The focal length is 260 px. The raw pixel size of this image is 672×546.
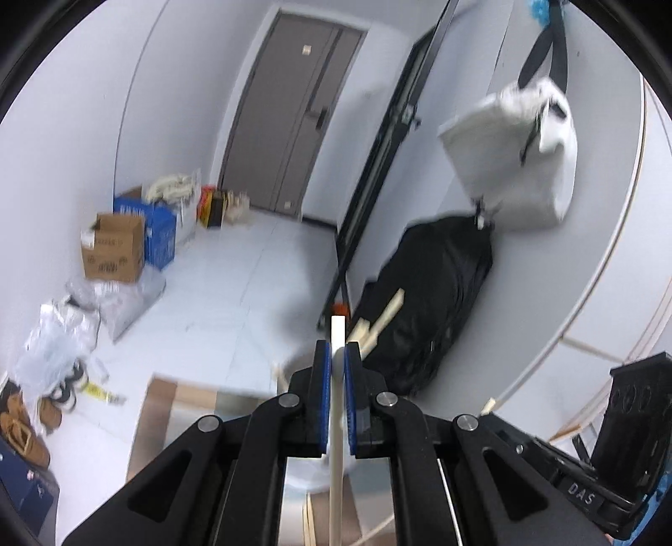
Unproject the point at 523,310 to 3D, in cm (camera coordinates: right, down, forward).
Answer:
(31.4, 4.0, 34.9)

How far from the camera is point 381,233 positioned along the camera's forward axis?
116.7 cm

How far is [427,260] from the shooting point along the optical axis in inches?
17.66

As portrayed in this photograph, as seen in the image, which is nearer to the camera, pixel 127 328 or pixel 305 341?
pixel 127 328

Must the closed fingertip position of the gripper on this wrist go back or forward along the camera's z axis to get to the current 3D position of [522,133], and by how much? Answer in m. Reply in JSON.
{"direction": "forward", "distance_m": 0.088}

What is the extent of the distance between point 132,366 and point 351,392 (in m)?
0.935

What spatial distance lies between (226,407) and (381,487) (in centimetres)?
25.3

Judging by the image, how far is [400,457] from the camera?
0.180ft

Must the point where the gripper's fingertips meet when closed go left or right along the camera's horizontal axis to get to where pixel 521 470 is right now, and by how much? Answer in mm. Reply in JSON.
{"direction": "right", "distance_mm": 49}

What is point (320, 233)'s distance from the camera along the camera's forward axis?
2.318m

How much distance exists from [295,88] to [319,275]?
1684 mm

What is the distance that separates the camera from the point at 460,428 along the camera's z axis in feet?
0.208

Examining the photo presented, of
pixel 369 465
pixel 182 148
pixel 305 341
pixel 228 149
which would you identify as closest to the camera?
pixel 369 465

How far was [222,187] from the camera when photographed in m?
2.196

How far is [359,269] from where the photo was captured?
1.365 meters

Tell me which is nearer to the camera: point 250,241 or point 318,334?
point 318,334

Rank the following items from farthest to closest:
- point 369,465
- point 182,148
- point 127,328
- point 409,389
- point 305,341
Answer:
1. point 182,148
2. point 305,341
3. point 127,328
4. point 409,389
5. point 369,465

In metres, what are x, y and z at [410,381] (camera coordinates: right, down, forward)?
(0.155, 0.197, 0.499)

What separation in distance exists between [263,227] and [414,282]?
177.1 centimetres

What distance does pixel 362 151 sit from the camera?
2094 millimetres

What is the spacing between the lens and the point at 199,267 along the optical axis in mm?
1259

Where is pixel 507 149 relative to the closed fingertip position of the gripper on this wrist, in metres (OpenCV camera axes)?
(0.229, -0.217, 0.120)

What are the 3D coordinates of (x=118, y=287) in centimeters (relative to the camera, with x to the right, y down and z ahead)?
(-83.9, 0.5, 73.8)

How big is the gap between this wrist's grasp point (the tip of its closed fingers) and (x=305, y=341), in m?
1.006

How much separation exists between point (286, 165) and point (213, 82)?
1040mm

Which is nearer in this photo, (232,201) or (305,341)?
(305,341)

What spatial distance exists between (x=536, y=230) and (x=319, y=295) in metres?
1.199
